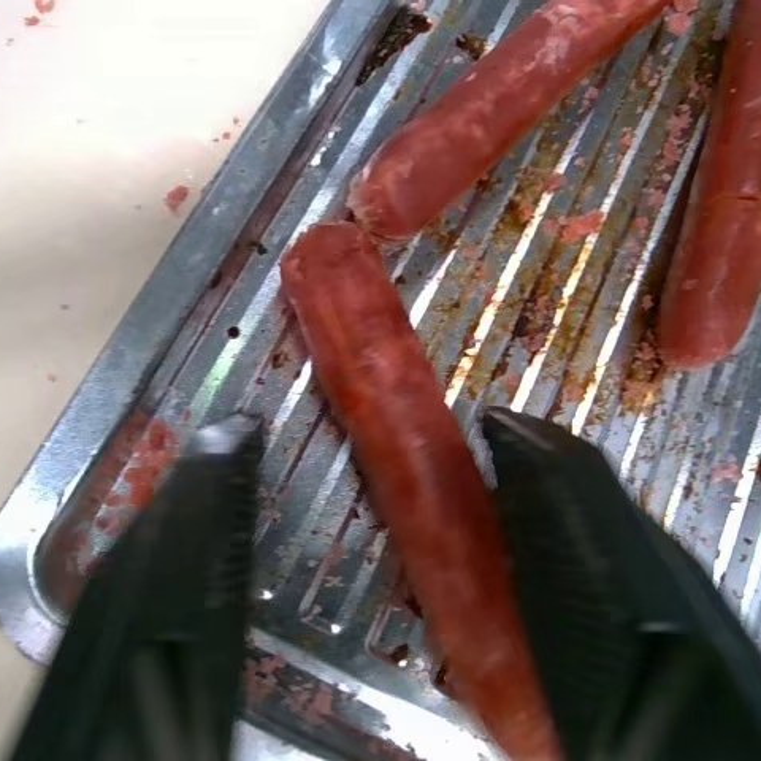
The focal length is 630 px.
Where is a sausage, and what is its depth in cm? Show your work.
Pixel: (446, 149)
Edges: (474, 67), (528, 129)
Apparent span = √((528 - 474)² + (129 - 67)²) = 82 px
True span ≈ 1.6 cm
Distance from the camera = focal length · true span / apparent span = 630 · 1.6 / 82 = 12.3 cm
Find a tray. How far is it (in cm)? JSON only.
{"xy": [531, 305], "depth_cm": 12.8}
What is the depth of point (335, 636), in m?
0.109
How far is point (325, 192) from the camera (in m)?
0.120
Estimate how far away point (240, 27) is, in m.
0.126
